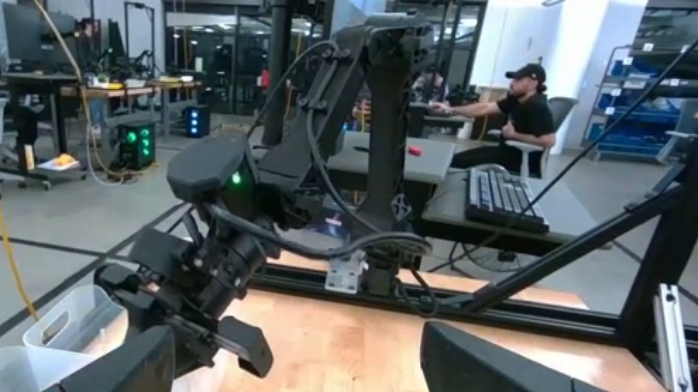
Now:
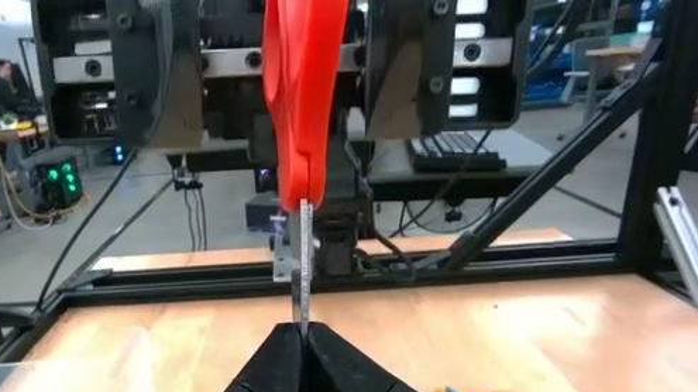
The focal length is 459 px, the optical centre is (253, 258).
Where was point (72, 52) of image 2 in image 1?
moved
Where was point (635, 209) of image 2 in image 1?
[637, 296]
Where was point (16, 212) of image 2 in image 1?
[92, 165]
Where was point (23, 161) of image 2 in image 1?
[107, 119]
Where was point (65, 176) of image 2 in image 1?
[142, 140]
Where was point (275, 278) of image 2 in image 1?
[327, 286]
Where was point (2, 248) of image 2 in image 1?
[75, 197]
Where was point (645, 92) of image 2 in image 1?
[665, 202]
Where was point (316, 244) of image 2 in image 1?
[365, 266]
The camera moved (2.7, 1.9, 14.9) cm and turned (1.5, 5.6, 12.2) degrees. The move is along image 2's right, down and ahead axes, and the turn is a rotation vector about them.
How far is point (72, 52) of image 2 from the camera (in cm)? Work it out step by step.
Same point in image 1: it moved, so can't triangulate
Depth by eye ≈ 17.4 cm
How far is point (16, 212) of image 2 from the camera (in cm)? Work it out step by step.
Same point in image 1: (92, 165)
Lens distortion: small
Corrected for the turn = (92, 165) rotated by (-1.5, -5.6, -12.2) degrees = (25, 216)
Shift in x = 25 - 16 = 9 px, too small to triangulate
Depth by eye ≈ 422.4 cm
